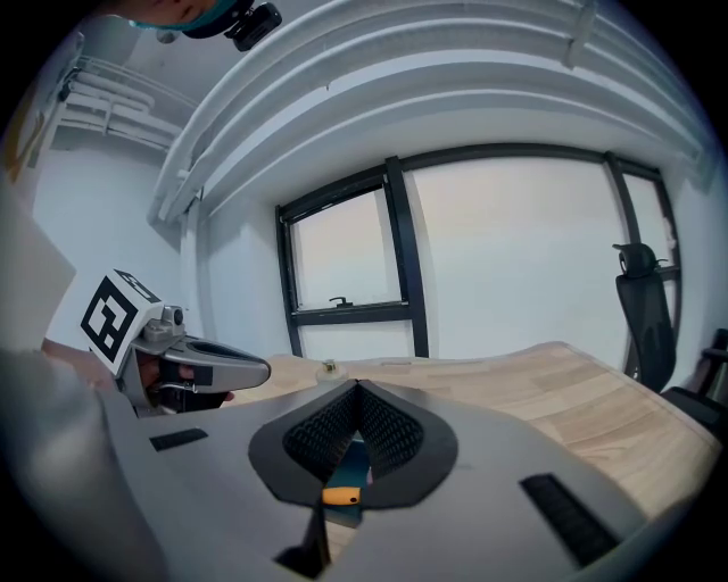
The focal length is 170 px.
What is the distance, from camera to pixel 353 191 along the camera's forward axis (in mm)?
911

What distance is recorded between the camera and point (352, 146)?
689 millimetres

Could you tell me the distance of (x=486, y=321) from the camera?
2.563 ft

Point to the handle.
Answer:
(340, 496)

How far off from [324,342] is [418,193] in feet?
3.547

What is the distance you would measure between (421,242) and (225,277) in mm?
1339

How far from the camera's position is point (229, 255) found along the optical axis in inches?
40.35

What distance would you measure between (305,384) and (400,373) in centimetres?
31.9

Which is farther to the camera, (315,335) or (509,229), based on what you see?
(315,335)

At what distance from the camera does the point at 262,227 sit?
3.292ft

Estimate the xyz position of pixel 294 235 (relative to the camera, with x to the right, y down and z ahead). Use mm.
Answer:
(-495, -425, 1149)

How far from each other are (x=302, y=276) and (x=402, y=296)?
70.0 centimetres

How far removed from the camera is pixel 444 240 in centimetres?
82.9

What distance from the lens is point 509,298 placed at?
28.71 inches

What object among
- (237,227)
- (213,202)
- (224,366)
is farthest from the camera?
(213,202)

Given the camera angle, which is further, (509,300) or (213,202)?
(213,202)

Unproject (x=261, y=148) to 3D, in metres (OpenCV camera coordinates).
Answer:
(-0.598, -0.863, 0.737)

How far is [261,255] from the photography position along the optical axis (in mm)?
993
